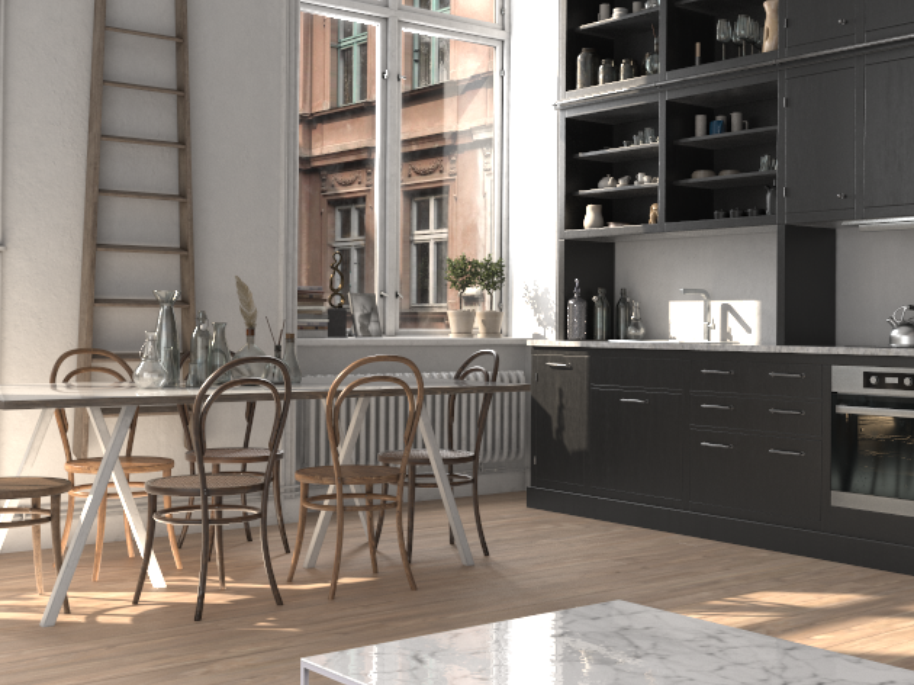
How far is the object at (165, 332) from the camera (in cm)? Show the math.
Opposite edges: (166, 290), (168, 386)
Real size ≈ 39.0 cm
Size in pixels = √((168 − 166)² + (386 − 290)²) = 96 px
Focal length ≈ 1290 px
Depth = focal length × real size ÷ size in pixels = 1290 × 39.0 ÷ 96 = 524.1 cm
